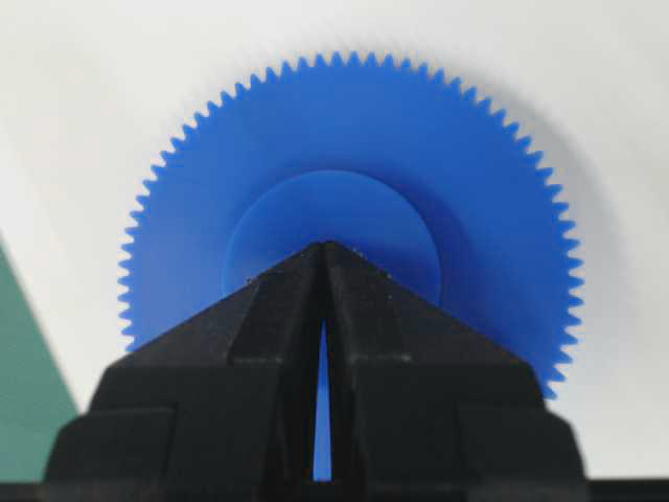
Q1. Calculate the distance from the point at (434,162) to the point at (237,209). (in mm)
A1. 51 millimeters

Q2. How far away from the viewer does the point at (237,209) sit, in mm?
A2. 173 millimeters

Q3. how far away is the point at (291,32) from the camera in this shot
(in mm)
A3. 178 millimeters

